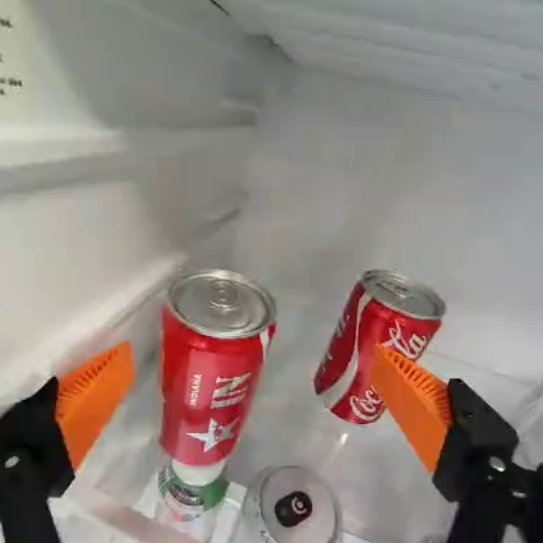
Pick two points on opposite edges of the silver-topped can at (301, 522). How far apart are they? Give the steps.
True size ≈ 6.3 cm
Edge pixels: (241, 507), (343, 533)
Size in pixels = √((343 - 241)² + (533 - 507)²) = 105 px
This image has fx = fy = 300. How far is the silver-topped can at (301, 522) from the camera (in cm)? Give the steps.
Depth = focal length · true size / size in pixels = 300 · 6.3 / 105 = 18.0 cm
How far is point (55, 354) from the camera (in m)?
0.132
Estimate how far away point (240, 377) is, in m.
0.144
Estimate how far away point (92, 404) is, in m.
0.137
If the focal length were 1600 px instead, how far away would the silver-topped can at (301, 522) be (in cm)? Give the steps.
Depth = focal length · true size / size in pixels = 1600 · 6.3 / 105 = 96.0 cm
